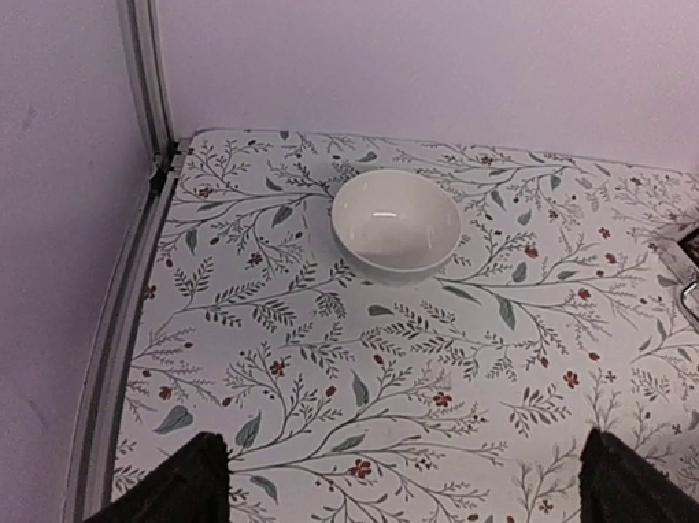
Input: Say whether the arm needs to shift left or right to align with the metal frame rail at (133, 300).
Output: Left!
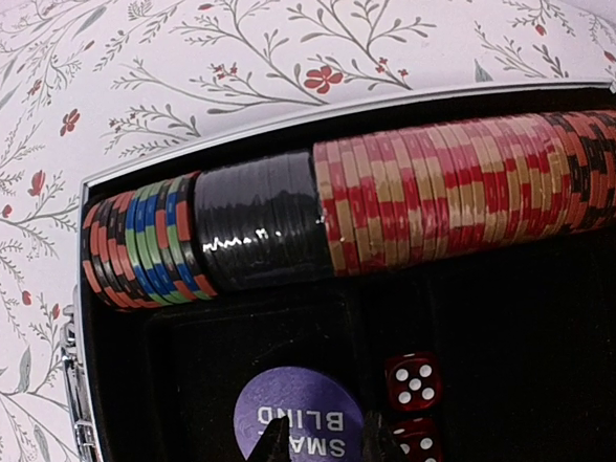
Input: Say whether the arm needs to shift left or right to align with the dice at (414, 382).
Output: Right!
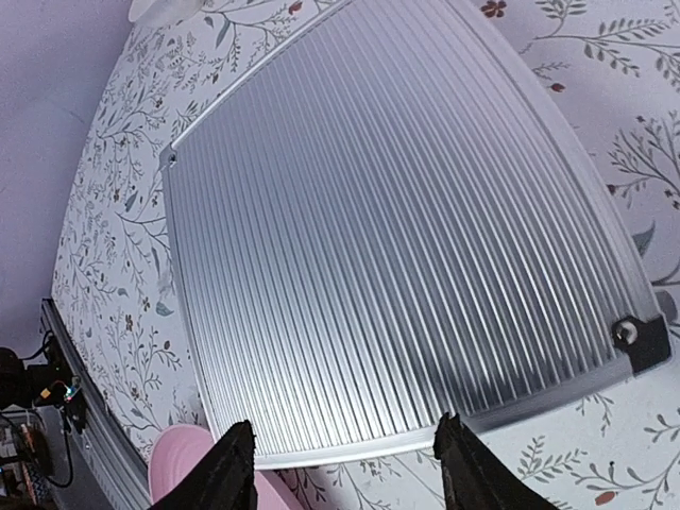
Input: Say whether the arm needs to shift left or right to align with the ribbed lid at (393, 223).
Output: Right!
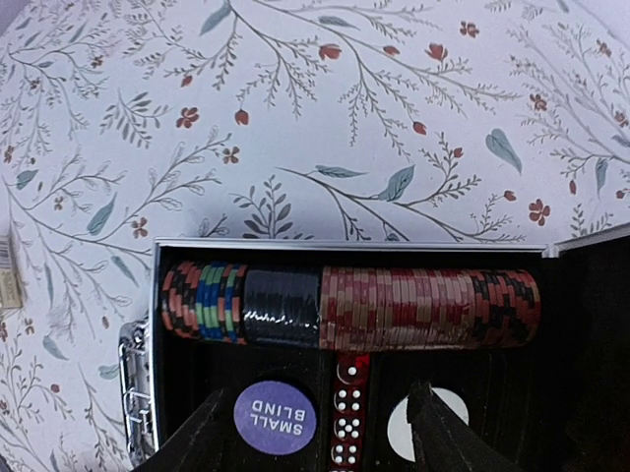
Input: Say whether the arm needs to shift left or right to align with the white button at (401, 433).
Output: Right!
